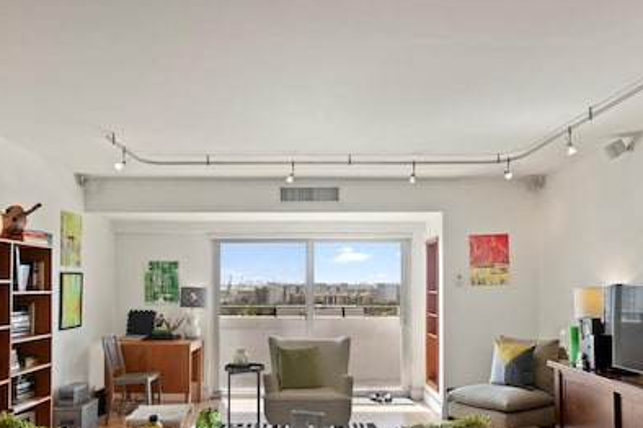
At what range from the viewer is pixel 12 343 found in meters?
4.03

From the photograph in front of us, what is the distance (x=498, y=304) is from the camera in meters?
5.99

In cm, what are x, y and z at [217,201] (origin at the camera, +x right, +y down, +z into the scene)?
(-111, -12, 601)

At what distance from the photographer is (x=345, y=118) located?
3976 mm

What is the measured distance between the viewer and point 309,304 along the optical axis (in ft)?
23.1

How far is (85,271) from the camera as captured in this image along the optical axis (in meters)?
6.00

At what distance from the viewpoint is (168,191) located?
601 cm

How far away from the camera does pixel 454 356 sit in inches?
232

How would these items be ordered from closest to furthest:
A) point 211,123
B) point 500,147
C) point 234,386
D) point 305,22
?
point 305,22, point 211,123, point 500,147, point 234,386

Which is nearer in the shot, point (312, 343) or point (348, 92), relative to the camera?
point (348, 92)

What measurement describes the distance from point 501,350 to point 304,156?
8.73 ft

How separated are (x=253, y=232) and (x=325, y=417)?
2.96 metres

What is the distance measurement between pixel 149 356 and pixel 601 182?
16.2 ft

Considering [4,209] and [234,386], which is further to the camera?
[234,386]

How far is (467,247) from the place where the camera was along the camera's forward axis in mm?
6049

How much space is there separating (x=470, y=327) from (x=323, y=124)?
3045 millimetres

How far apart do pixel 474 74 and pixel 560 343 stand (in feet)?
10.6

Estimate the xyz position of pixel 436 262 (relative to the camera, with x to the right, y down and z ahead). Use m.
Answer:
(1.35, 0.58, 6.59)

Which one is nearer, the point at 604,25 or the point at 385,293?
the point at 604,25

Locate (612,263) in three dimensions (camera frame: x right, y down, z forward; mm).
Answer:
(2393, 419, 4637)

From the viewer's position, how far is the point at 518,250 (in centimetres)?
608

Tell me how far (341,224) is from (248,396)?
2.45 metres

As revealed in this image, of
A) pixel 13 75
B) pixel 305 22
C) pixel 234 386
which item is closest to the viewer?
pixel 305 22
